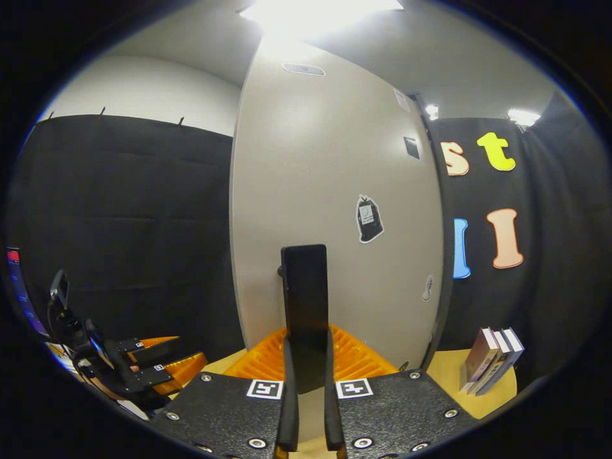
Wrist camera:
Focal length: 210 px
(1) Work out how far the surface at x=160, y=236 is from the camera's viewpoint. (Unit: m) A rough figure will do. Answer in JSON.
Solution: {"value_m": 0.73}
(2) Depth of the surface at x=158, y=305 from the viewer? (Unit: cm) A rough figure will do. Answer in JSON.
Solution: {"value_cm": 68}
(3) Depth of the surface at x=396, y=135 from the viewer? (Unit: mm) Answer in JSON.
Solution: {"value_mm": 272}
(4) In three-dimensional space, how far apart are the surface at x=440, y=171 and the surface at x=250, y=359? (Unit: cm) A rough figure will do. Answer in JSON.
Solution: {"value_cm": 43}
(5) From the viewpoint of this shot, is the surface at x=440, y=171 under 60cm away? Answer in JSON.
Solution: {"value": true}
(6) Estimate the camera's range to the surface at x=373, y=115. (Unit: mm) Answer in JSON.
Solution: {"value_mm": 247}
